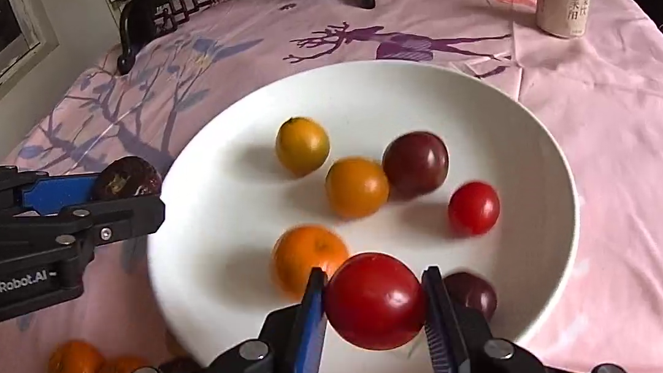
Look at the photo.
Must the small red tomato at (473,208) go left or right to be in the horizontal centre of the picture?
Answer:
left
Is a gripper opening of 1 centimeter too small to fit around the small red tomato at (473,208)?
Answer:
yes
